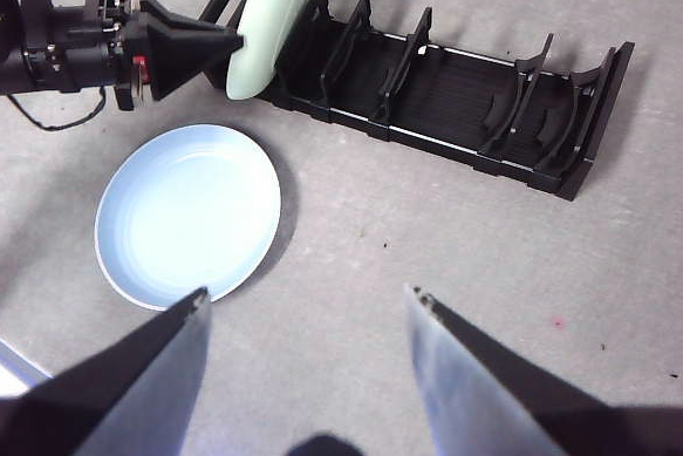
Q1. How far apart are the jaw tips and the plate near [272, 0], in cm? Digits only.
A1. 34

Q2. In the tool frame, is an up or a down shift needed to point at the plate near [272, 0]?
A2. up

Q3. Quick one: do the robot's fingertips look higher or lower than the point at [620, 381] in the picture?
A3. higher

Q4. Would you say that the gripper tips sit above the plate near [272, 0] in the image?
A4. no

